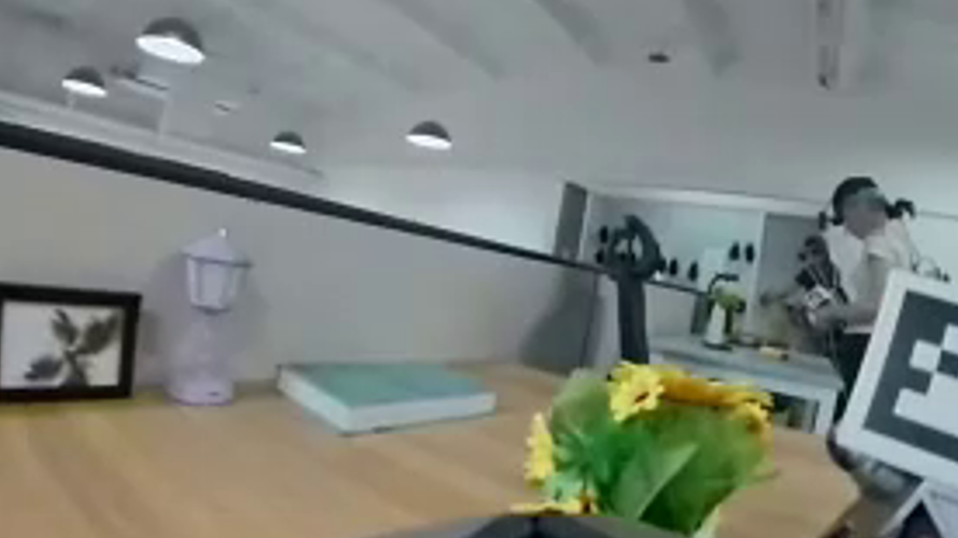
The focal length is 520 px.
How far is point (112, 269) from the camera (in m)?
0.456
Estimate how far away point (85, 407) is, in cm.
40.1
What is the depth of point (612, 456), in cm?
26.3
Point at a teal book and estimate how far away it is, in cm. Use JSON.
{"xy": [393, 397], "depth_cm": 58.4}
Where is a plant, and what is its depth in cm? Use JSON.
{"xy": [640, 442], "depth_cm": 26.2}
